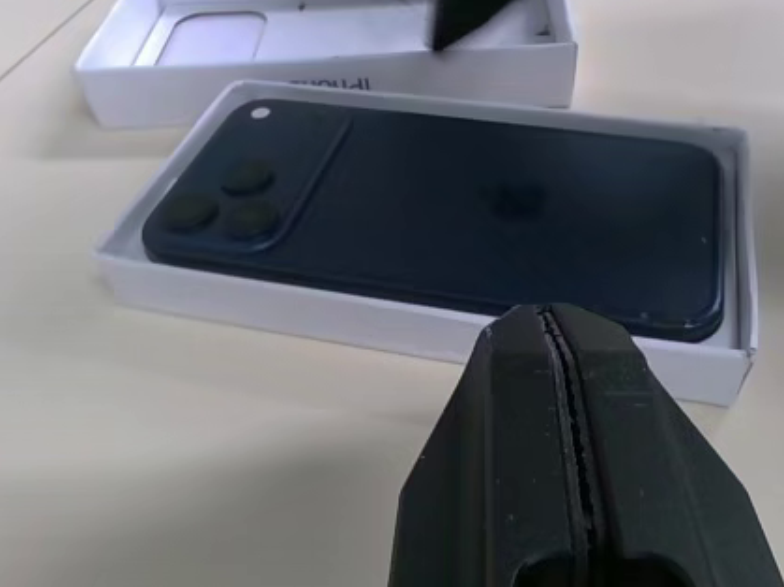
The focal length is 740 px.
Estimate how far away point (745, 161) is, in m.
0.211
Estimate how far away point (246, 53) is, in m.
0.305
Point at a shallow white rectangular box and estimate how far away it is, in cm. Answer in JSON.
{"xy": [708, 371], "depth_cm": 16.8}
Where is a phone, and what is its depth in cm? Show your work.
Position in the image: (500, 223)
Endpoints: (180, 175), (723, 247)
Span in pixels = sqrt((723 - 180)**2 + (247 - 175)**2) = 548 px
Physical span ~ 14.7 cm
Depth = focal length * physical span / span in pixels = 740 * 14.7 / 548 = 19.9 cm
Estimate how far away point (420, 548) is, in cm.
6.1
